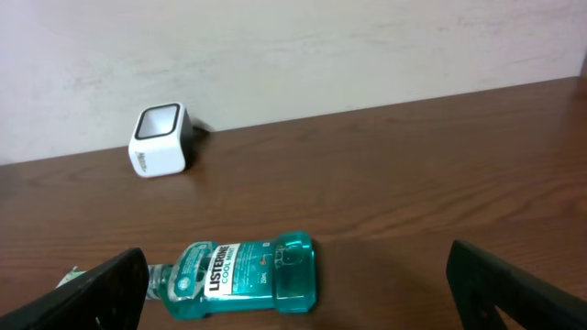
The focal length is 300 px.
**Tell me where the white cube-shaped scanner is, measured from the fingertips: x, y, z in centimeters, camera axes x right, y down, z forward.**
[-20.4, -7.1, 37.5]

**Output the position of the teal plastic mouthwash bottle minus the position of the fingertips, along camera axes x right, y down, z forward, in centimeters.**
[-3.1, 6.0, 15.6]

